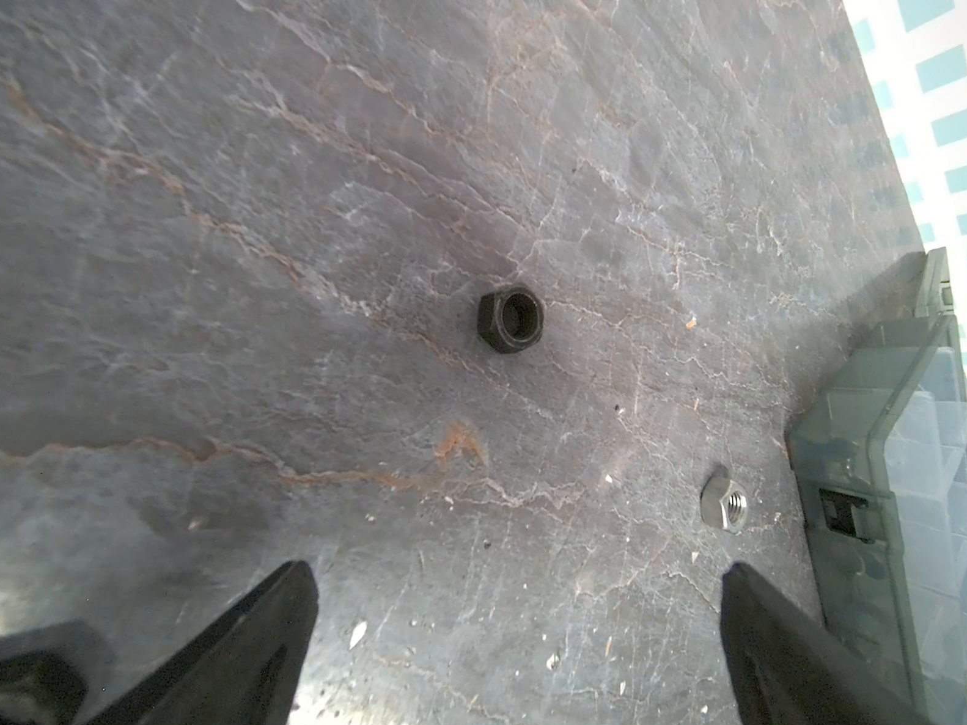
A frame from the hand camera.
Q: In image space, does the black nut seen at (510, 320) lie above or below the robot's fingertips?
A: The black nut seen at (510, 320) appears above the robot's fingertips in the photo.
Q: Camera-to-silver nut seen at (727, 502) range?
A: It's roughly 208 mm from the lens.
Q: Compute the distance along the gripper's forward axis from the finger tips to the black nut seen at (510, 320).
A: Around 72 mm to go.
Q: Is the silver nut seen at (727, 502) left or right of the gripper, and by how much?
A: My estimate is 110 mm to the right.
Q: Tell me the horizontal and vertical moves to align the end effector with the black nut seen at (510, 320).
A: About 1 mm to the right and 33 mm up.
